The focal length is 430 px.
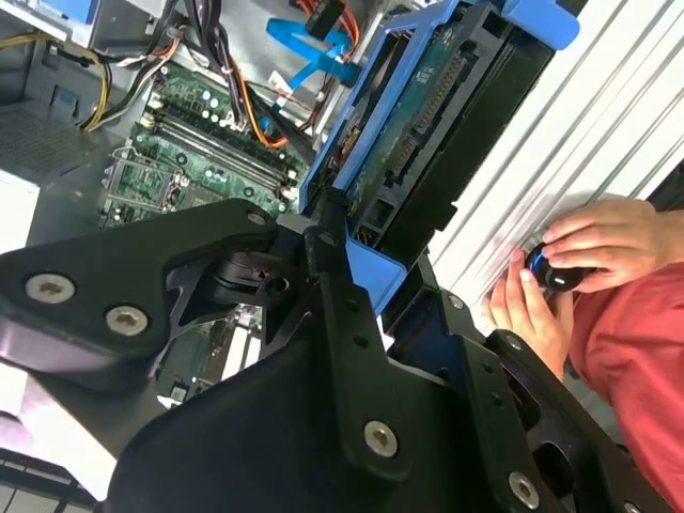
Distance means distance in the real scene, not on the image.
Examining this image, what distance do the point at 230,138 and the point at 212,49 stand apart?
97 millimetres

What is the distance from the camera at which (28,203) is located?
30.3 cm

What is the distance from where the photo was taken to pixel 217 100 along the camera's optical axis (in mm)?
406

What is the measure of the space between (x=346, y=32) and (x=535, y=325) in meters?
0.382

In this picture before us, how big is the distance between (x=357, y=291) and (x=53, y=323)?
56mm

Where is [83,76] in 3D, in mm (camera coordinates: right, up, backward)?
(-245, 171, -401)

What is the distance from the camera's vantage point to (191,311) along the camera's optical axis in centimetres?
10.0

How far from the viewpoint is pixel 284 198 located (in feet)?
1.431

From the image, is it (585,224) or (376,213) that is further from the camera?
(585,224)

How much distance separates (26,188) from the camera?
29.8 centimetres

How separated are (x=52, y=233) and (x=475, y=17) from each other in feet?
1.246

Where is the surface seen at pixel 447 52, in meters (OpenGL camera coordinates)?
(0.030, 0.056, -0.116)

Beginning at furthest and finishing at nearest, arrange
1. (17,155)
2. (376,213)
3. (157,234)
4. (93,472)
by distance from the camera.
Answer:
(17,155), (376,213), (157,234), (93,472)

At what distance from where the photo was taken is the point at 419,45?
0.136 metres

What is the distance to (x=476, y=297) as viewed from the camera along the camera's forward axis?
21.65 inches

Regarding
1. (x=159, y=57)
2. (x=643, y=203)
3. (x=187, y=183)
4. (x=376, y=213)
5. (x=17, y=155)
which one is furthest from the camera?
(x=643, y=203)

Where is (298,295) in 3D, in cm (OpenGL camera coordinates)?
(-1.1, -1.1, -11.0)

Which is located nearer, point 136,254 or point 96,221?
point 136,254

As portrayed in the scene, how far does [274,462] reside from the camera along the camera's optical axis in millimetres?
61

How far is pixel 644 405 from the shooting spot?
61.9 cm

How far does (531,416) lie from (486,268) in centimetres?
44.9

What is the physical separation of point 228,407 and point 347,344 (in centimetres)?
2.4

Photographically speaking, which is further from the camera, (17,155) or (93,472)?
(17,155)
